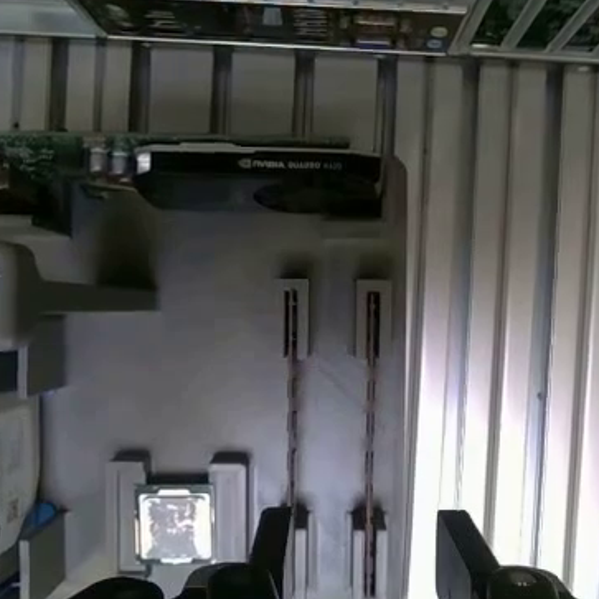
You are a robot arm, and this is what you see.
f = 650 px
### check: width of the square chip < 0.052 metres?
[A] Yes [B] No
[A] Yes

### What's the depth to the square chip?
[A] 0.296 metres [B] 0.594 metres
[A] 0.296 metres

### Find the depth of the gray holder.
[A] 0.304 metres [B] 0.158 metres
[A] 0.304 metres

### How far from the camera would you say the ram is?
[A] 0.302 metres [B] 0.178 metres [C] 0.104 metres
[A] 0.302 metres

